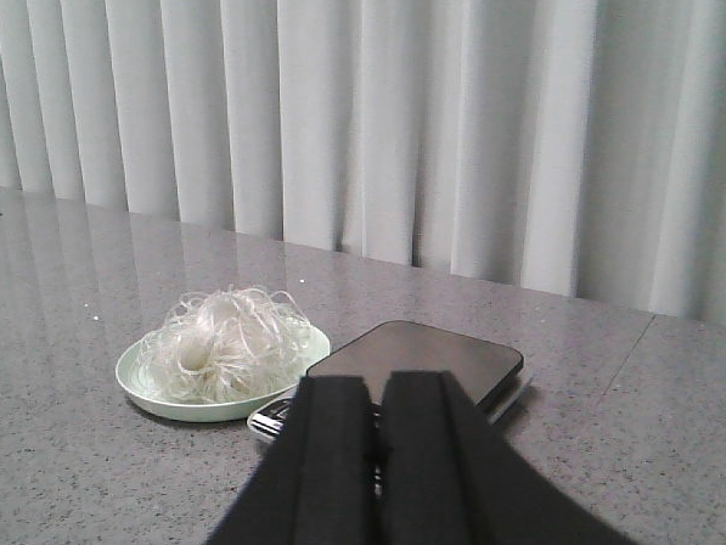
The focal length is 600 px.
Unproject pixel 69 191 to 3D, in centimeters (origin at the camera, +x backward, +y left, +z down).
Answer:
(-127.4, 62.1, -17.2)

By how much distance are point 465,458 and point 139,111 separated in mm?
1168

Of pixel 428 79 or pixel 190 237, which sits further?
pixel 190 237

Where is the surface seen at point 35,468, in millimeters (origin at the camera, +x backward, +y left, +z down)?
(-422, 226, 136)

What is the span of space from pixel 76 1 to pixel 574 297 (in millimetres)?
1018

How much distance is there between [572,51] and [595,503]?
19.30 inches

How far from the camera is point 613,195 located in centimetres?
71.0

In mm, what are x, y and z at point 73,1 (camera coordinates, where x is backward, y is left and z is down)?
(-1104, 535, -500)

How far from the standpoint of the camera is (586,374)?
21.48 inches

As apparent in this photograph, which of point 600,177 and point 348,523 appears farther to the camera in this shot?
point 600,177

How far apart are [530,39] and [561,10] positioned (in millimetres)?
51

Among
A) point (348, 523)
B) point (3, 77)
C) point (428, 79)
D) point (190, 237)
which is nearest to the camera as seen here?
point (348, 523)

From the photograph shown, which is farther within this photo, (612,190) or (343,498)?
(612,190)

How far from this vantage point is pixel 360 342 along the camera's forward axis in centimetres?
52.2

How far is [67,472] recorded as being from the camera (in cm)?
41.7

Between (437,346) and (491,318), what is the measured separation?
0.177 m

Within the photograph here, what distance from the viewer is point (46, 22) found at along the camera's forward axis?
3.786ft

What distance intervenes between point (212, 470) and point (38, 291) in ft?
1.577

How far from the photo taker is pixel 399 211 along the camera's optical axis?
858 mm

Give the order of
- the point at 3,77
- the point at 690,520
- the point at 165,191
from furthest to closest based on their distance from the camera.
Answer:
the point at 3,77 → the point at 165,191 → the point at 690,520

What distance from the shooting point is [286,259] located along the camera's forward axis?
0.892m

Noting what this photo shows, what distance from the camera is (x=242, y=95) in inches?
38.10

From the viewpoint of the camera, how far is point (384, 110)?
819 mm
